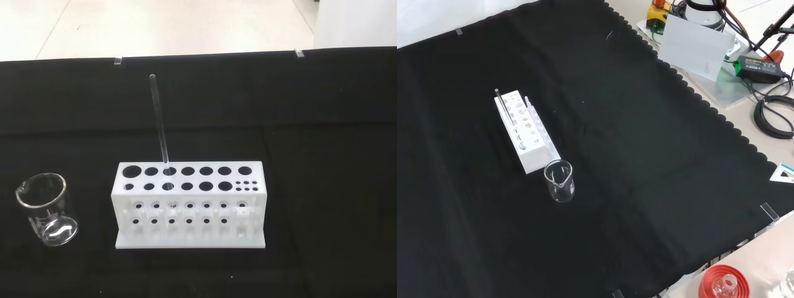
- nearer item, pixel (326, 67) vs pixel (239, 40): pixel (326, 67)
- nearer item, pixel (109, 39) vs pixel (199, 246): pixel (199, 246)
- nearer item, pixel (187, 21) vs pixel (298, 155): pixel (298, 155)
